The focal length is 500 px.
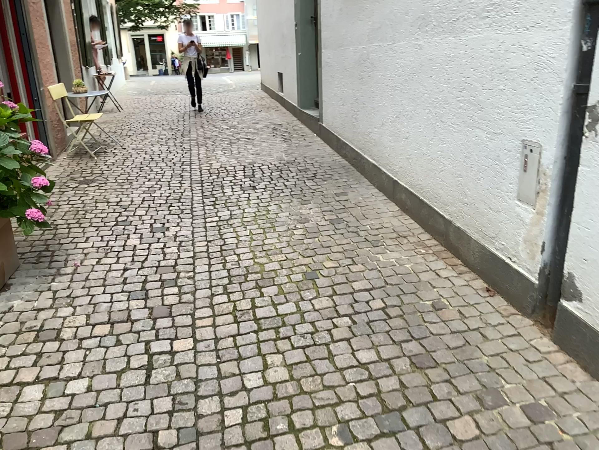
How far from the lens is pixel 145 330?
8.09 feet

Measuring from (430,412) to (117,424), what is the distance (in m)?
1.18

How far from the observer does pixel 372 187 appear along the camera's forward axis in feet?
14.6

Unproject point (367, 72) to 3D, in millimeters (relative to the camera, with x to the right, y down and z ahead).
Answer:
(643, -1345, 4395)

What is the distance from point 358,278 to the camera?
285cm

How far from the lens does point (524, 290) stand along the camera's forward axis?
7.77ft

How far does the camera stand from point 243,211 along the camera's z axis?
402cm

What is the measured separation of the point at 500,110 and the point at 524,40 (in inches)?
13.6

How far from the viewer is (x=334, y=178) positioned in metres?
4.78

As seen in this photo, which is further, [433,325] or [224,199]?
[224,199]

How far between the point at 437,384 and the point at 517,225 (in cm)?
91

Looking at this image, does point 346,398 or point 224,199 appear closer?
point 346,398

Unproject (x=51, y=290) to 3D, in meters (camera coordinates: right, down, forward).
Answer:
(-1.38, 0.37, 2.83)

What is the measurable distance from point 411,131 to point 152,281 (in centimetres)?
204

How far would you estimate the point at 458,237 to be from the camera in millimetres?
2979

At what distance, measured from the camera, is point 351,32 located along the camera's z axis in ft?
15.6

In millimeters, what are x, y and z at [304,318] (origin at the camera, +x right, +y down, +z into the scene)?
(49, 469, 2500)

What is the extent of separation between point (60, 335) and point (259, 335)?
3.18ft

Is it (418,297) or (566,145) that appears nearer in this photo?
(566,145)

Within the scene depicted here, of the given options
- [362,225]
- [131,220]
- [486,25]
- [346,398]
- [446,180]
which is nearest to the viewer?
[346,398]

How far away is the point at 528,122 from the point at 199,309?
1855 millimetres

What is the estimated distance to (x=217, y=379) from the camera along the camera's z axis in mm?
2111

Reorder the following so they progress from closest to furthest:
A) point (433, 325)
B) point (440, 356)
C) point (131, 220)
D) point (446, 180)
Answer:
point (440, 356), point (433, 325), point (446, 180), point (131, 220)
